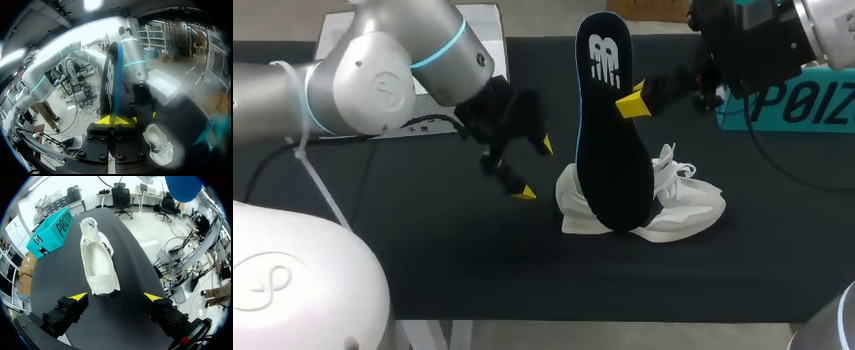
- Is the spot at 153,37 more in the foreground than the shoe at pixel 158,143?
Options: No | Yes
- No
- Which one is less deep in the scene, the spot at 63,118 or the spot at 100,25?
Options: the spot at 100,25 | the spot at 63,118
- the spot at 63,118
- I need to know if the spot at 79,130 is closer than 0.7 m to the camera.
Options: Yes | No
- No
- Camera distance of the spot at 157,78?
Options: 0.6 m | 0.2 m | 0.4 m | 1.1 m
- 0.6 m
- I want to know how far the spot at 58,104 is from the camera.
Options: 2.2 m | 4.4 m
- 2.2 m
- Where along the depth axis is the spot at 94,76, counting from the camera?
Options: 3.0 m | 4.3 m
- 3.0 m
